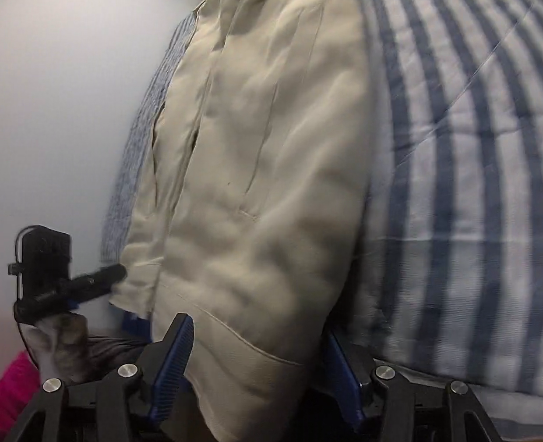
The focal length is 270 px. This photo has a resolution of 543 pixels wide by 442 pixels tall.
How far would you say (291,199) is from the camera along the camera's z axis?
0.377 feet

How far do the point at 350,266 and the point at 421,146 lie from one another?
0.195 ft

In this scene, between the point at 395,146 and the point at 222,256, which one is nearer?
the point at 395,146

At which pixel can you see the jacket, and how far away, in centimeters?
(270, 141), 15.8 centimeters

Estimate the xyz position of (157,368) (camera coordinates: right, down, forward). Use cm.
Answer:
(-3.6, 4.7, 7.2)

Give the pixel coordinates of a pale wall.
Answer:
(7, 119)

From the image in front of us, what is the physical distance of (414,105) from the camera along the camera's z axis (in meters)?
0.103

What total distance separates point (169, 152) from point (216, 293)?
0.560 feet

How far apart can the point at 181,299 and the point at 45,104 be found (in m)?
0.603

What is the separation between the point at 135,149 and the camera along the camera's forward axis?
469 millimetres

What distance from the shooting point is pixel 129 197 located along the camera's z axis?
402mm

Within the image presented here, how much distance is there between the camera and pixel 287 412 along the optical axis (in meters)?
0.102

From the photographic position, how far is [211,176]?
0.183 meters

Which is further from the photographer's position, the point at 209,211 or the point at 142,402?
the point at 209,211

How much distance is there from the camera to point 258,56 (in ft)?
0.636

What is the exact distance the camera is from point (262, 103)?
17.0 centimetres

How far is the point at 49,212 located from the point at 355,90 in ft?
1.978

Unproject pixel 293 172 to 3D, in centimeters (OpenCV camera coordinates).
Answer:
(1.1, -2.3, 12.6)

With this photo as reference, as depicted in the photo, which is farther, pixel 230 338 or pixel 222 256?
pixel 222 256
